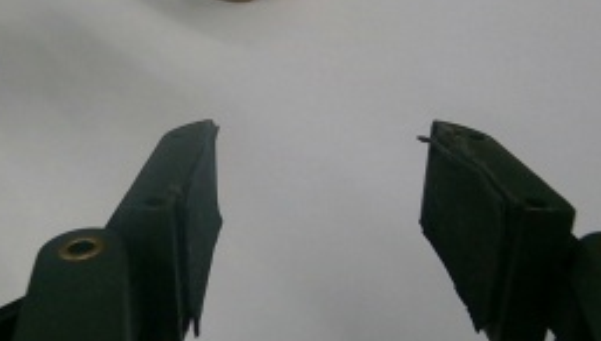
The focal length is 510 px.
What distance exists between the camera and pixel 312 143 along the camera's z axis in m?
0.248

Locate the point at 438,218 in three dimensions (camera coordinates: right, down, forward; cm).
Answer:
(2.6, 0.9, 9.7)

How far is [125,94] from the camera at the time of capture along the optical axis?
28.9 centimetres

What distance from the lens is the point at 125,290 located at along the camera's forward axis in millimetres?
61

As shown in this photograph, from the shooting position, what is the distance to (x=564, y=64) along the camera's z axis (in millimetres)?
259

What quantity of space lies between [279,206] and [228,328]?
57 millimetres

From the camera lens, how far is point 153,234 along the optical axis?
0.237 ft

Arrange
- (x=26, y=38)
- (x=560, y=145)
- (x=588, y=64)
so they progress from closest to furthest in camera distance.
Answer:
(x=560, y=145) → (x=588, y=64) → (x=26, y=38)

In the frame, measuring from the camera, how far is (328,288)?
0.201 metres

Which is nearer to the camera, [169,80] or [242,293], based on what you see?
[242,293]

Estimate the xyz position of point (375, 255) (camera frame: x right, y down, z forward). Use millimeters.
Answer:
(30, 34, 207)

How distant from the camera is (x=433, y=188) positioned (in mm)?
97

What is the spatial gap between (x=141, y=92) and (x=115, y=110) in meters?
0.019

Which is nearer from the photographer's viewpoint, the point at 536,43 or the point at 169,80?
the point at 536,43

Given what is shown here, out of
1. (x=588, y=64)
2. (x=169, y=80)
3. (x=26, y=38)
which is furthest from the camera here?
(x=26, y=38)

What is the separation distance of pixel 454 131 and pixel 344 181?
13.6 centimetres

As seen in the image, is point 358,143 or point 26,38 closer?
point 358,143

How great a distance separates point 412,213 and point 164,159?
0.149 metres

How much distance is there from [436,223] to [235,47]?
23.2 cm

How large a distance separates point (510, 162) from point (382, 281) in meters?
0.123

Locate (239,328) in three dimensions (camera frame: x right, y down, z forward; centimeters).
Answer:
(-2.3, 6.0, 19.6)

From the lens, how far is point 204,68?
29.5 cm

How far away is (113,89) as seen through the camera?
294 millimetres
